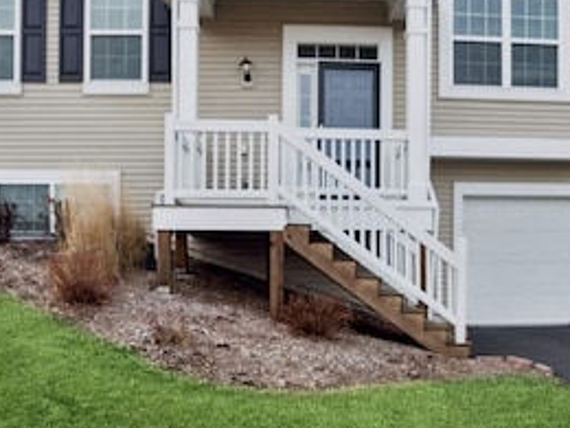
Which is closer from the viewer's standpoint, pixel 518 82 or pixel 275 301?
pixel 275 301

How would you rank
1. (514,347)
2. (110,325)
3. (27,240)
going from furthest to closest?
(27,240)
(514,347)
(110,325)

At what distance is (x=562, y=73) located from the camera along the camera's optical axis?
41.3 ft

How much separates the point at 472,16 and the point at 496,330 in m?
4.96

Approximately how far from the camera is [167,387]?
678 cm

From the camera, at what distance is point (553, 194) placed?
1323cm

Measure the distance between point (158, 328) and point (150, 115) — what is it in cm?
563

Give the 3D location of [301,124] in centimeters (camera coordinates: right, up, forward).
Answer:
(26, 140, 1231)

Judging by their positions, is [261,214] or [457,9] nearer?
[261,214]

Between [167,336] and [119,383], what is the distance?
1215 millimetres

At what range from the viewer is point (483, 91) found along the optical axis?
12492mm

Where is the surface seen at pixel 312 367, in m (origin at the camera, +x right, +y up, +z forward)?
(0.27, -1.46, 7.83)

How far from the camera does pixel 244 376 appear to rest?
290 inches

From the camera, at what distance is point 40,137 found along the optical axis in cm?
1310

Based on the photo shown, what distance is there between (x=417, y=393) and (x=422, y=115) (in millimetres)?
4435

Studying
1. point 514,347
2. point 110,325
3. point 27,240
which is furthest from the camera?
point 27,240

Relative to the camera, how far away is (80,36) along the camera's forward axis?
1296cm

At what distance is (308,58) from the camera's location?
12315 mm

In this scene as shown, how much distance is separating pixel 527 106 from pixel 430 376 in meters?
6.17

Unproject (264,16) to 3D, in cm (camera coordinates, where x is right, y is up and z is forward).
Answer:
(-31, 304, 1218)

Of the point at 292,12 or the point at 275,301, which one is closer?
the point at 275,301

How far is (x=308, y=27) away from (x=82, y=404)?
755 centimetres

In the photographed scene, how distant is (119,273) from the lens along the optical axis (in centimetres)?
1034
